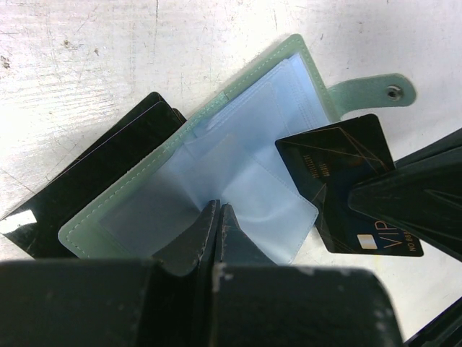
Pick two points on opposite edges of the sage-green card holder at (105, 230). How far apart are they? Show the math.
Actual span ≈ 9.8 cm
Edge pixels: (194, 114), (303, 241)
Span in pixels = sqrt((303 - 194)^2 + (241 - 114)^2) = 167 px
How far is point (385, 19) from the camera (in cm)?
20.2
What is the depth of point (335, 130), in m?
0.13
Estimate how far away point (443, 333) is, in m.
0.29
